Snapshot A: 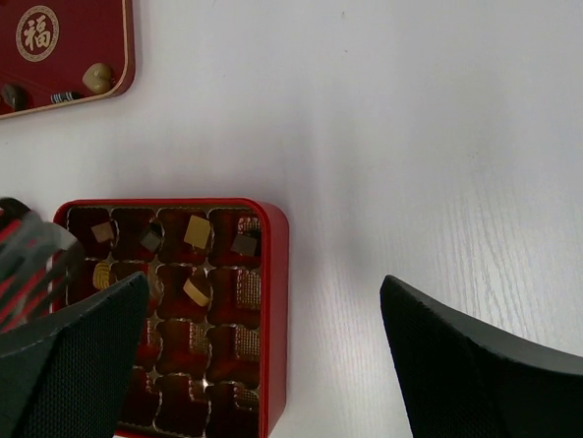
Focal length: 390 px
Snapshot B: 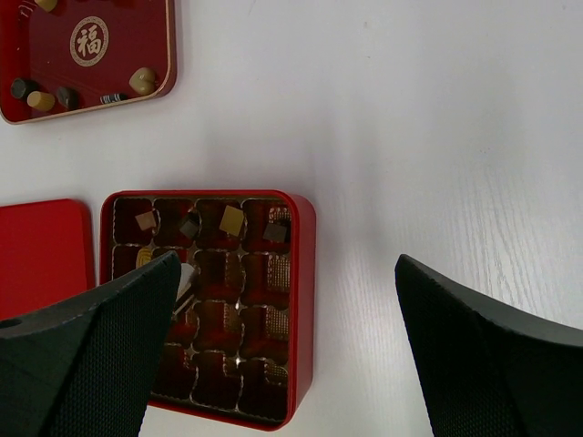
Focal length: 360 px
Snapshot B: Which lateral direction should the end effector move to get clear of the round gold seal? right
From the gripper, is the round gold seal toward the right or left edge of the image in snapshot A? left
